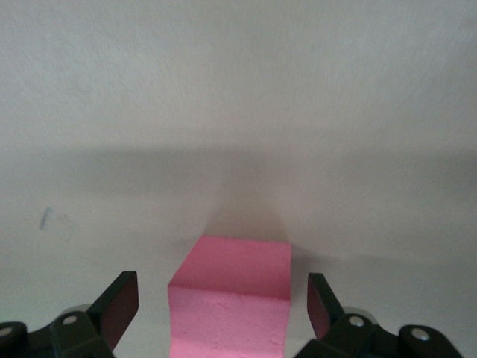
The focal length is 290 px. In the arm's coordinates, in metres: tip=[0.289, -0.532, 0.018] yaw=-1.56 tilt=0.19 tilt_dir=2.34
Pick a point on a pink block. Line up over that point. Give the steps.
Pink block: pixel (229, 290)
Spot straight below the gripper: (222, 291)
Offset right in the image ≈ 0.009 m
Offset up in the image ≈ 0.019 m
Image right, in the arm's axes = (cos(yaw), sin(yaw)) = (cos(-1.56), sin(-1.56)) = (0.011, -1.000)
Image up, in the arm's axes = (-sin(yaw), cos(yaw)) = (1.000, 0.011)
Move = offset right × image right + offset up × image up = 0.009 × (0.011, -1.000) + 0.019 × (1.000, 0.011) = (0.019, -0.009) m
New position = tip + move = (0.289, -0.532) + (0.019, -0.009) = (0.308, -0.541) m
Distance to move = √(0.019² + (-0.009)²) = 0.021 m
Already lined up (within 0.02 m)? 0.021 ≥ 0.02, so no
